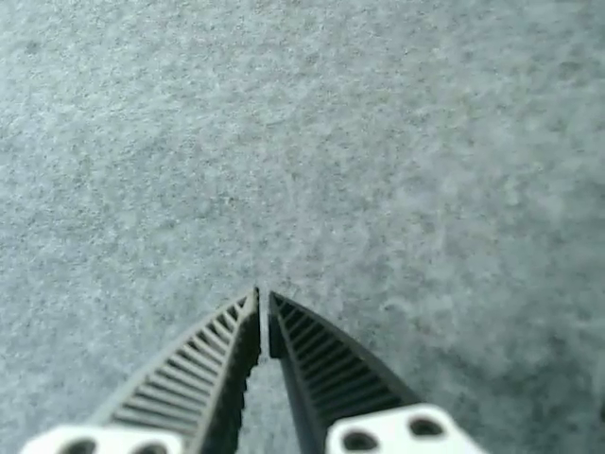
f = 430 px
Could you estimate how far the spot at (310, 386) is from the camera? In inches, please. 4in.
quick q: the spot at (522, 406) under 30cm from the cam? Yes.
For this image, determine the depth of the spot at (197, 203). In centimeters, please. 20cm.
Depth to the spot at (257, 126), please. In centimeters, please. 20cm.
